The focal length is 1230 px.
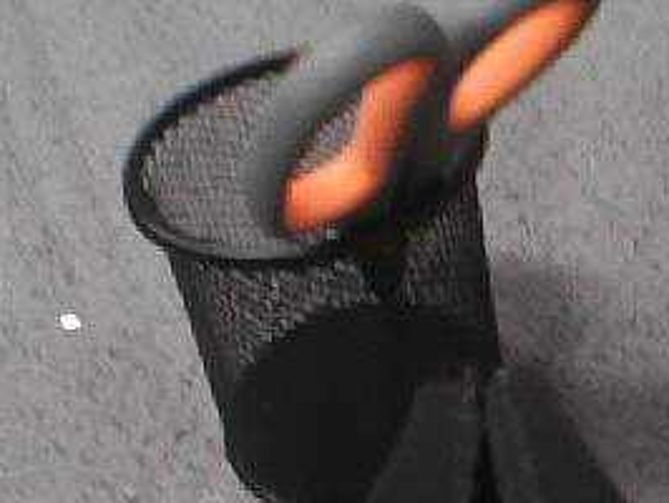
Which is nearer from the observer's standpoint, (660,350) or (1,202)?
(660,350)

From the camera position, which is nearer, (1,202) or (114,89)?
(1,202)

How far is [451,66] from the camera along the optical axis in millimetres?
219

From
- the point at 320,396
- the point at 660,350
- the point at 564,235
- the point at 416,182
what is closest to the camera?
the point at 416,182

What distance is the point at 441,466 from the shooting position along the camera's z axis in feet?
0.31

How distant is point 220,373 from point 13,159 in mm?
224

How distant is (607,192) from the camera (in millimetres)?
420

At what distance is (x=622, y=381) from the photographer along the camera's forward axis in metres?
0.35

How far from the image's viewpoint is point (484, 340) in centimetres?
33.4

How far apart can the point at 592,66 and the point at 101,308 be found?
210 mm

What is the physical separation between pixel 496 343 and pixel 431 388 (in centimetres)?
24.4

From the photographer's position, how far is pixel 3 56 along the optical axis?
0.57 m

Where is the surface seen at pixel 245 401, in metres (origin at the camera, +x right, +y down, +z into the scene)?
(-0.021, 0.036, 0.314)

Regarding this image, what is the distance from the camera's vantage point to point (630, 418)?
342 millimetres

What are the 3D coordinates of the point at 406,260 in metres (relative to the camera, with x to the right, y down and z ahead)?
(0.016, 0.002, 0.283)

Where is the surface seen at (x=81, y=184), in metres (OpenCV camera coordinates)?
(-0.094, -0.026, 0.481)

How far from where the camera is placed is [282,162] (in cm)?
21.9

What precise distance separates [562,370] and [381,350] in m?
0.08

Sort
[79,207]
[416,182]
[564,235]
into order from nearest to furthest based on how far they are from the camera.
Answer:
[416,182] < [564,235] < [79,207]

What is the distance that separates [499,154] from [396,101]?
0.770 ft

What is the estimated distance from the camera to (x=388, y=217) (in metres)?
0.27

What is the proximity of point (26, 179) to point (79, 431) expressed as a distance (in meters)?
0.14
